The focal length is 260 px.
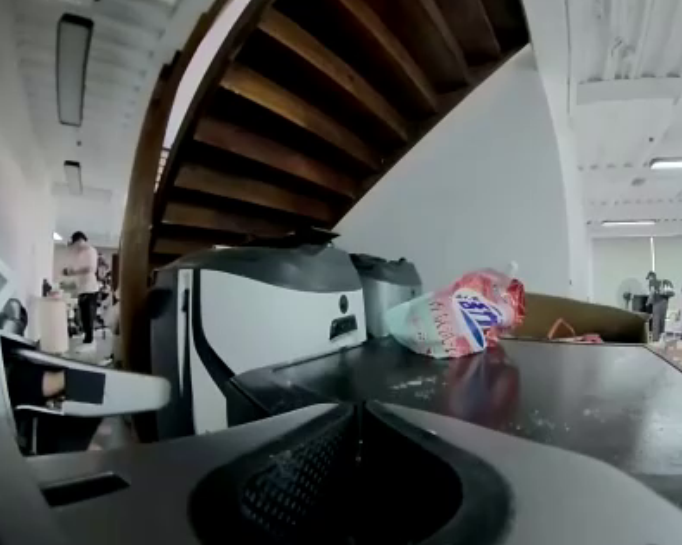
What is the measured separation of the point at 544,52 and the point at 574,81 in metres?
0.433

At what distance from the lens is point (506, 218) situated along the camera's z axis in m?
1.355

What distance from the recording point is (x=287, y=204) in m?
1.767

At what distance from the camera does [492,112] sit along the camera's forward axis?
4.418 feet

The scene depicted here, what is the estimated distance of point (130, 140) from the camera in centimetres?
233.2

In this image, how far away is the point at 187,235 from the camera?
5.559ft

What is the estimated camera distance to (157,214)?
1.361 metres

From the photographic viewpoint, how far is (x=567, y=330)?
54.7cm

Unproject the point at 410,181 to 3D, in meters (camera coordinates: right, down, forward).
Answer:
(0.477, -0.634, 1.719)

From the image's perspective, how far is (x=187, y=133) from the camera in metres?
1.045

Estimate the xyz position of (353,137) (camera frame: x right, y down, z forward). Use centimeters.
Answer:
(6.9, -86.1, 154.0)

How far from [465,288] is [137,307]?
1.677 metres

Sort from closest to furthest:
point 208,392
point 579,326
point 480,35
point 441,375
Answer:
point 441,375
point 208,392
point 579,326
point 480,35

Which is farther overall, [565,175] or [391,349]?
[565,175]

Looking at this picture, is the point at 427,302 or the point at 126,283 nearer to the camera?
the point at 427,302

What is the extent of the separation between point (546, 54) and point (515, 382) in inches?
79.15

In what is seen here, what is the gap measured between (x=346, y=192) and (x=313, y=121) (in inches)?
25.03

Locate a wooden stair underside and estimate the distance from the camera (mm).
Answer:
(353, 54), 1099 mm
